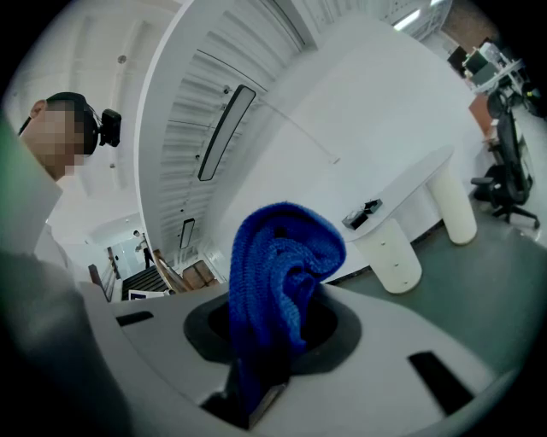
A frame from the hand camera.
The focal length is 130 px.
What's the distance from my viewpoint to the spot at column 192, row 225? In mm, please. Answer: About 2203 mm
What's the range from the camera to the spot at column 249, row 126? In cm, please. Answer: About 157.5 cm
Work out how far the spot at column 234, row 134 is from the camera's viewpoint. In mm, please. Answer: About 1631 mm
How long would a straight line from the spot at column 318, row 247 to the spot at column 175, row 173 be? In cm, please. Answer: About 203.6 cm
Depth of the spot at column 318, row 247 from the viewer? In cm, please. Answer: About 8.5 cm
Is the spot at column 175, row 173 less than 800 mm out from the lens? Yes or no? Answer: No
